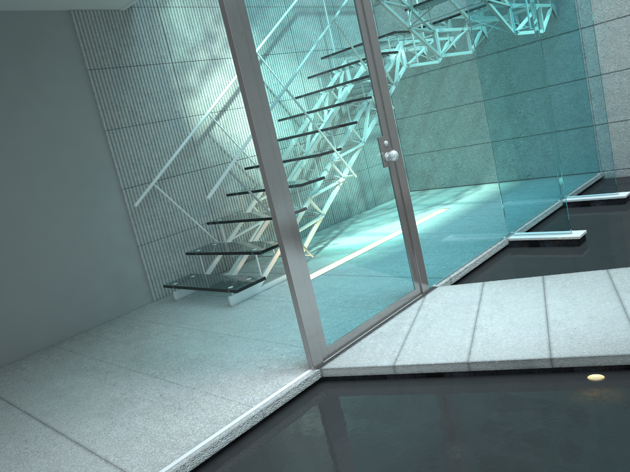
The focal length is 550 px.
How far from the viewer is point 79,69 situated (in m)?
3.54

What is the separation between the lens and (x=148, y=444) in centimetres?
186

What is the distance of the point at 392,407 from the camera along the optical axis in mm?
1845

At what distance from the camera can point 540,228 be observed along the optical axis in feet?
10.6

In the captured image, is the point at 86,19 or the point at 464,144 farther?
the point at 86,19

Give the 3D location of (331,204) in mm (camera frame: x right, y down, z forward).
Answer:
(70, -51, 2269)

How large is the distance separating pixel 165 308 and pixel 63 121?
136cm

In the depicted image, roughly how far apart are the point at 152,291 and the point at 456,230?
2132mm

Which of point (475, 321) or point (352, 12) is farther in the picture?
point (352, 12)

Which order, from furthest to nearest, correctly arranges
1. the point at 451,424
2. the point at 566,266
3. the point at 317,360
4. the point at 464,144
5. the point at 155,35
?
1. the point at 155,35
2. the point at 464,144
3. the point at 566,266
4. the point at 317,360
5. the point at 451,424

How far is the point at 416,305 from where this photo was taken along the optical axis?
2564 mm

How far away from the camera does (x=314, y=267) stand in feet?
7.14

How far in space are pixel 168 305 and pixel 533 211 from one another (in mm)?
2379

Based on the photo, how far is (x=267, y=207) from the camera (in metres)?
4.60

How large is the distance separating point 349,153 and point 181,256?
6.73 ft

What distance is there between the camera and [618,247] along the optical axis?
290 centimetres

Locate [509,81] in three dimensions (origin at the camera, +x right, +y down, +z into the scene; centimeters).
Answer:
(112, -78, 312)

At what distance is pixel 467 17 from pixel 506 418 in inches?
93.0

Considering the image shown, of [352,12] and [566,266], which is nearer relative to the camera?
[352,12]

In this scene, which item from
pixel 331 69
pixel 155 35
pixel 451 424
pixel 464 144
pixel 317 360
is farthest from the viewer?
pixel 155 35

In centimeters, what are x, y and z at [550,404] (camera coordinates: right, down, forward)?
(72, 57, 166)

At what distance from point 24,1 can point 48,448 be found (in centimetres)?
251

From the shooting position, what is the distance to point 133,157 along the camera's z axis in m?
3.77
